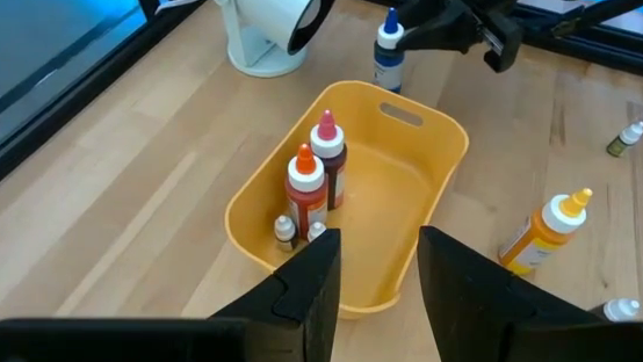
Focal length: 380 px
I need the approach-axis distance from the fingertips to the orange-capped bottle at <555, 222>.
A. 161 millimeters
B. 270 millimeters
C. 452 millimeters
A
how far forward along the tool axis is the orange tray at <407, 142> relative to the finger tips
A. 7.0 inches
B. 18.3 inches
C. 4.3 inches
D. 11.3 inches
D
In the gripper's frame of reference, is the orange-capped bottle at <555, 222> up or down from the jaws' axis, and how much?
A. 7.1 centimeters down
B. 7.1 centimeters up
A
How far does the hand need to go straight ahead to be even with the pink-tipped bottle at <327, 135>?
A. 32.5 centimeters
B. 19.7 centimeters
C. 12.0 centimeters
B
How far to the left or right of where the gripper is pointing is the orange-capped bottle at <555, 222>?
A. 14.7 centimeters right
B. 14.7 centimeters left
A
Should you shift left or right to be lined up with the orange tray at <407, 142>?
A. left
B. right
B
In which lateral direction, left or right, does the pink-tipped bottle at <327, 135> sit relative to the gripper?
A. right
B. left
B
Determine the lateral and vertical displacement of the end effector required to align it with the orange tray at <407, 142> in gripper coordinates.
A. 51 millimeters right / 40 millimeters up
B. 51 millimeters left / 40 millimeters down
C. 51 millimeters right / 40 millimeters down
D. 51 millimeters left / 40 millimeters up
C
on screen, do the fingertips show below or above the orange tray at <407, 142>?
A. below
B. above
A
